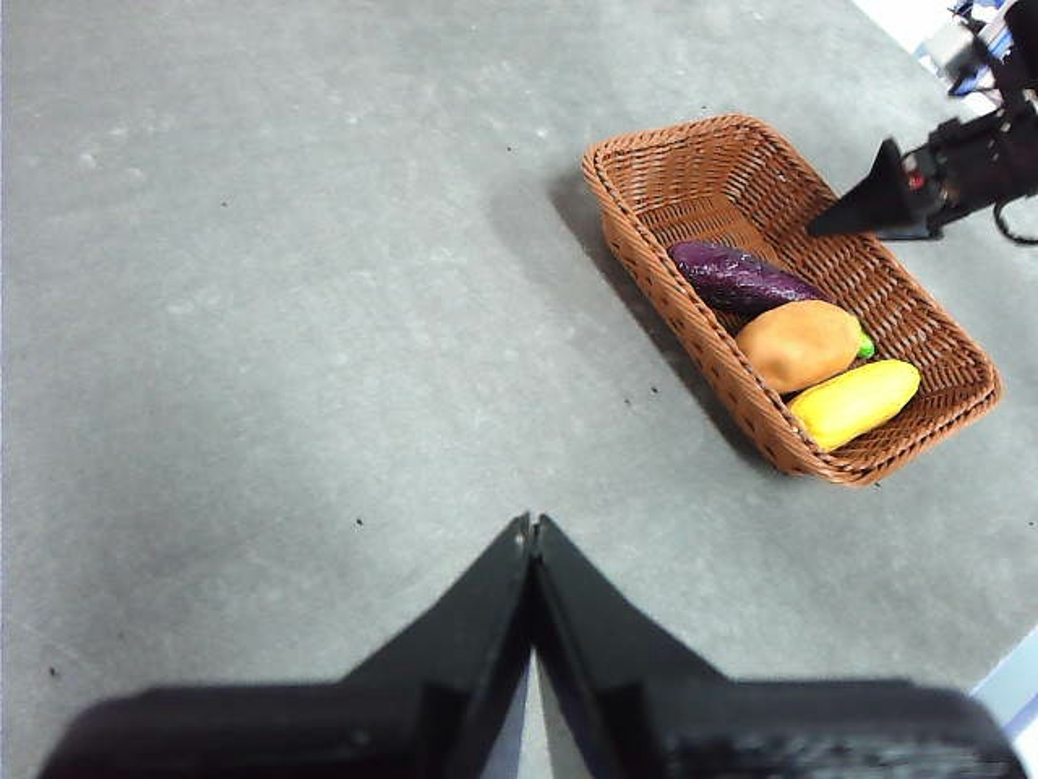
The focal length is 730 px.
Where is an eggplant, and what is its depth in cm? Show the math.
Position in the image: (733, 279)
Endpoints: (741, 314), (754, 256)
Apparent size = √((754 - 741)² + (314 - 256)²) = 59 px
Real size ≈ 4.2 cm
Distance = focal length × real size / apparent size = 730 × 4.2 / 59 = 52.0 cm
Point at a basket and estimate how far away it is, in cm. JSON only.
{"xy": [722, 179], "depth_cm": 62.0}
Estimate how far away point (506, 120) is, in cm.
61.5
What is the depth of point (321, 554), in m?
0.378
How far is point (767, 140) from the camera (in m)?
0.585
